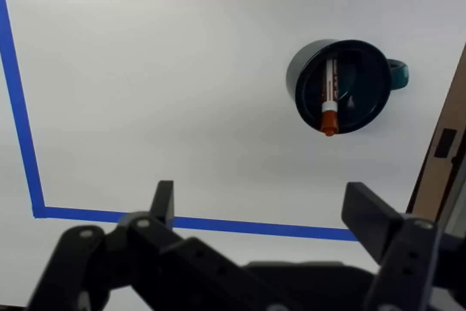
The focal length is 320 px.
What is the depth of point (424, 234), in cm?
10.8
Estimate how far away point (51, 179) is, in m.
0.544
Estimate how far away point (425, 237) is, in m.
0.106
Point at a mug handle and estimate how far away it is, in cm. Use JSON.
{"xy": [398, 74], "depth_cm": 35.0}
